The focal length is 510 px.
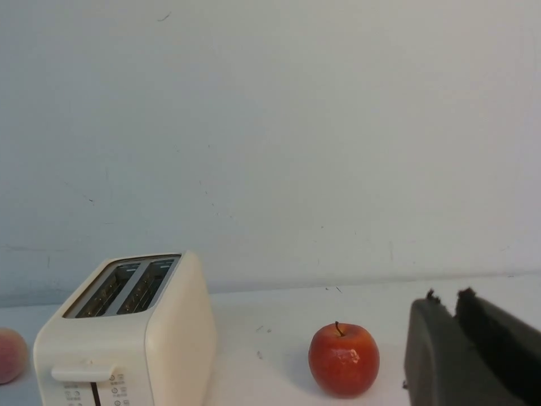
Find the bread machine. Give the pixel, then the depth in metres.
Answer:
(128, 332), 0.440 metres

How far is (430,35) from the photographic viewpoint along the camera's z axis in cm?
71.2

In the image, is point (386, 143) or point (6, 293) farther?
point (6, 293)

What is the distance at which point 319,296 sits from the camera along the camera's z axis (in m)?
0.811

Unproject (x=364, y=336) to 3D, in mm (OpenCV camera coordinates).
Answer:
(102, 146, 562)

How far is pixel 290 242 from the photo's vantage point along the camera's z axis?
827 mm

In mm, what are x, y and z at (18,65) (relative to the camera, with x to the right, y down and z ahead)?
(-382, -209, 767)

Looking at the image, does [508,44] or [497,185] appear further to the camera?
[497,185]

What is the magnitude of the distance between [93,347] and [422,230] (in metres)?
0.538

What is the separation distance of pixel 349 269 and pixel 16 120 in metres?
0.582

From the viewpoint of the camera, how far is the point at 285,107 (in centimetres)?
75.6

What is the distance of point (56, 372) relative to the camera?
0.429 m

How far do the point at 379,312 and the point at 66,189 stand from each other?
530mm

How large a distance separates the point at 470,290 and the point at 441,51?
333mm

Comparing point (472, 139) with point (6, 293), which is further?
point (6, 293)

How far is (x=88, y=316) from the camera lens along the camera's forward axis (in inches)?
19.38

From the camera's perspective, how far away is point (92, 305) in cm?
51.0

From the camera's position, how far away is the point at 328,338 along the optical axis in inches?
22.10
